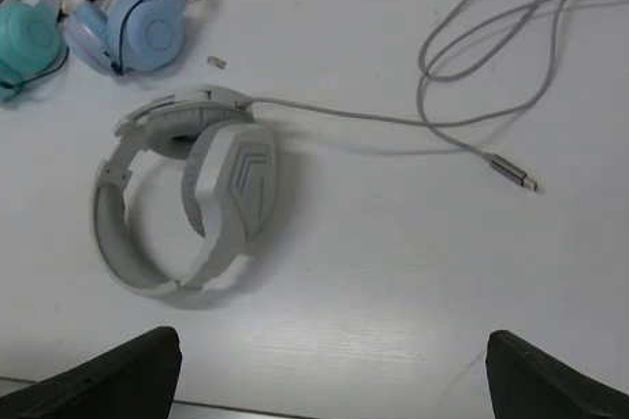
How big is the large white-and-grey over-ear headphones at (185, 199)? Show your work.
Actual size ≈ 18.4 cm
Edges: (167, 95), (201, 288)
Apparent size = √((201 − 167)² + (288 − 95)²) = 196 px
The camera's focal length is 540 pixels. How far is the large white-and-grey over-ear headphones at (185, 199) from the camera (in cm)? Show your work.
Depth = focal length × actual size ÷ apparent size = 540 × 18.4 ÷ 196 = 50.7 cm
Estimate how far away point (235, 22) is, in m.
0.634
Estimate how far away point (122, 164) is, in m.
0.580
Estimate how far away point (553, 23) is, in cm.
49.9
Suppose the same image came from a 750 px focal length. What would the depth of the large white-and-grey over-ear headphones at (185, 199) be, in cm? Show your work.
Depth = focal length × actual size ÷ apparent size = 750 × 18.4 ÷ 196 = 70.4 cm
